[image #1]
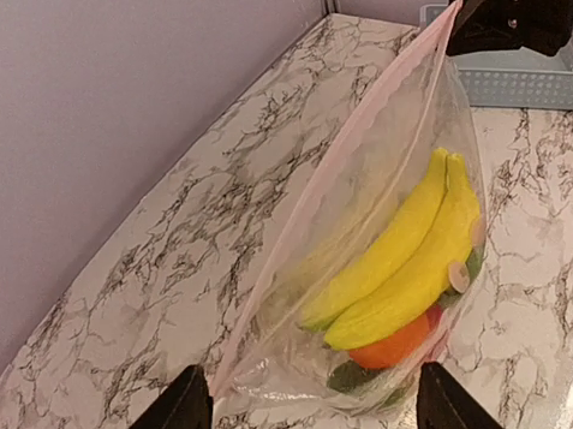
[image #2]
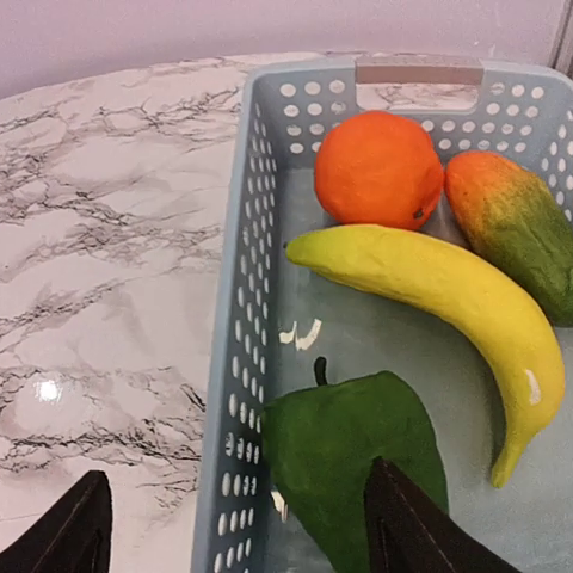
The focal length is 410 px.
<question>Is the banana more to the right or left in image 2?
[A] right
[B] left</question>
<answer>[A]</answer>
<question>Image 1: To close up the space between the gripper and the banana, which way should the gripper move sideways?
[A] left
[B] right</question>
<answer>[B]</answer>
